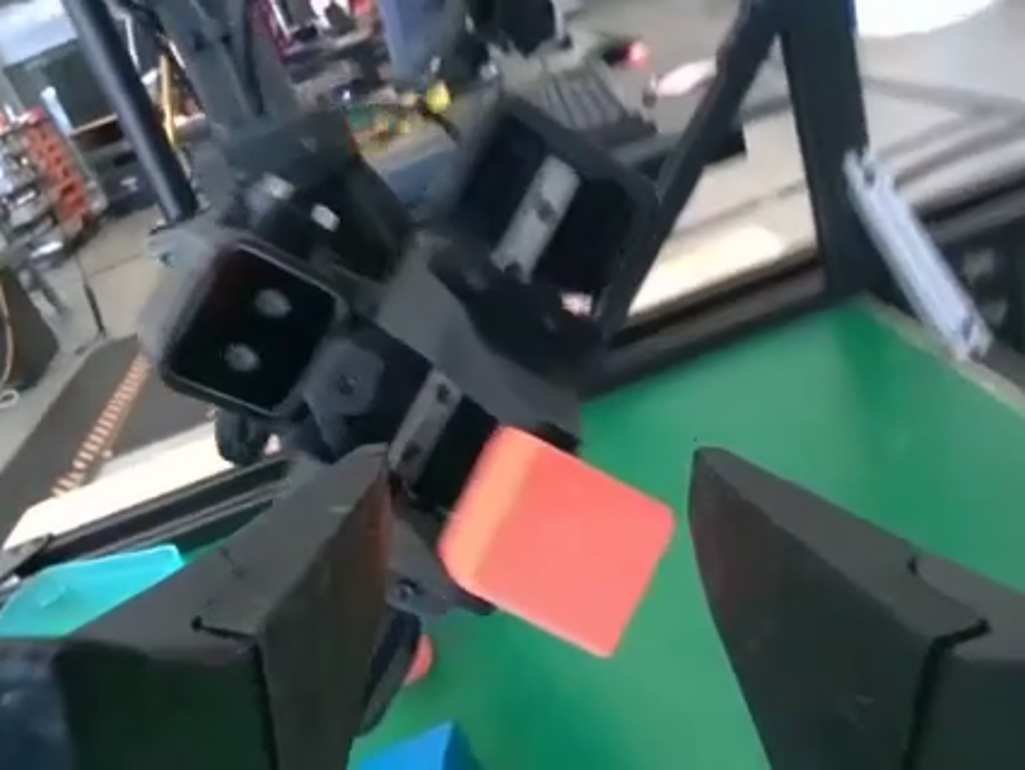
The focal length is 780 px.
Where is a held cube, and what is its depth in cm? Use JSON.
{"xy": [555, 539], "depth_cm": 13.7}
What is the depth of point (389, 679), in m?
0.23
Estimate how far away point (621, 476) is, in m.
0.48
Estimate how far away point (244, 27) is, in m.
0.36
